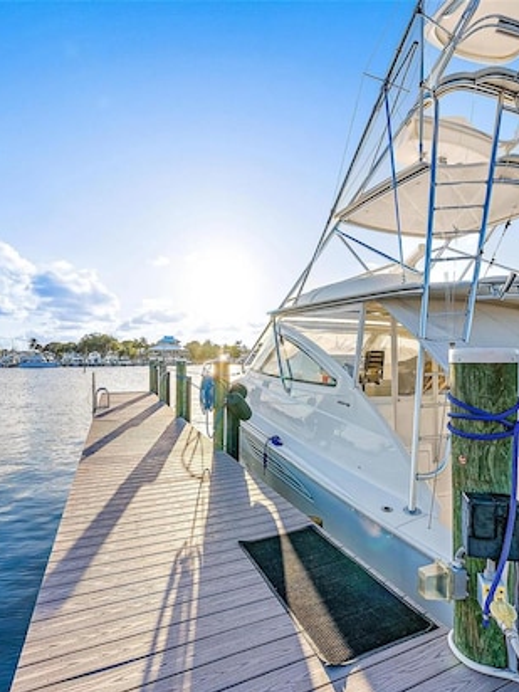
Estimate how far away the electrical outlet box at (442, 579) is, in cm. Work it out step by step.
Edges: (417, 579), (468, 579)
Physical size ≈ 20.8 cm
Size in pixels = 468 - 417 = 51 px
Focal length ≈ 450 px
Distance = focal length × physical size / size in pixels = 450 × 20.8 / 51 = 183.5 cm
